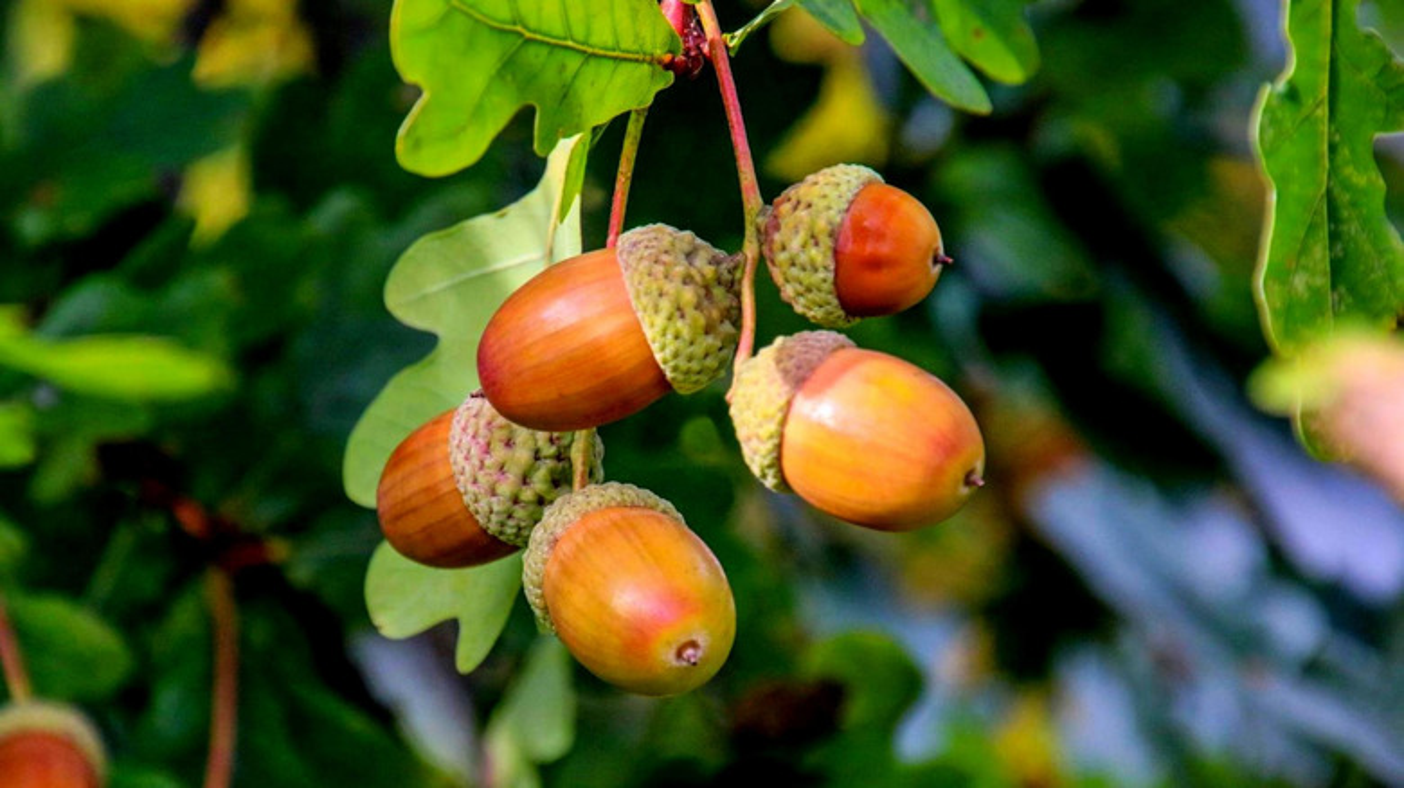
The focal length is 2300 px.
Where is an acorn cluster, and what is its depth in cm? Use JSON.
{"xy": [652, 355], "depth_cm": 23.3}
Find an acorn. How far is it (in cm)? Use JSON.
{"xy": [612, 331], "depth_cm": 23.0}
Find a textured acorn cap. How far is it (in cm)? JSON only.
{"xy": [683, 301], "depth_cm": 23.2}
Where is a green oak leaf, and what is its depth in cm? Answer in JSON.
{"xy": [458, 312], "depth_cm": 26.9}
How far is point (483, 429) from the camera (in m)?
0.246
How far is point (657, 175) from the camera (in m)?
0.336
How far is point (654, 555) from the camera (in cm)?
22.6
